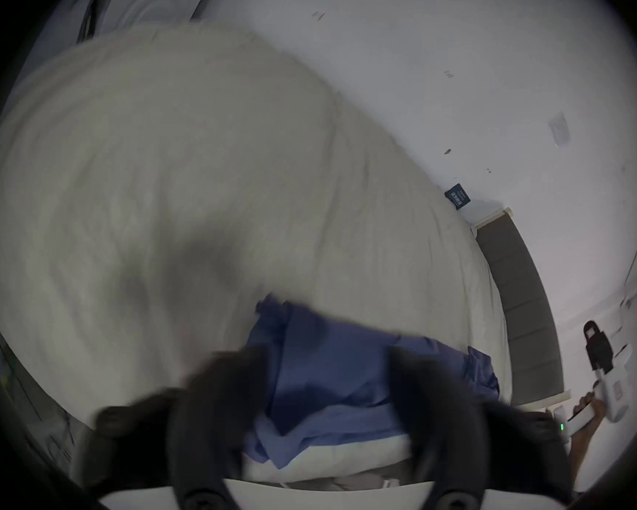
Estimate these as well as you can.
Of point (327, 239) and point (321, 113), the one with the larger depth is point (321, 113).
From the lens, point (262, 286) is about 0.188 m away.
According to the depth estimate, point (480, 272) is 0.783 m from the camera.
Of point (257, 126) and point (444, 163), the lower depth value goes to point (257, 126).
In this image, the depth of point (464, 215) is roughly 1.204 m.
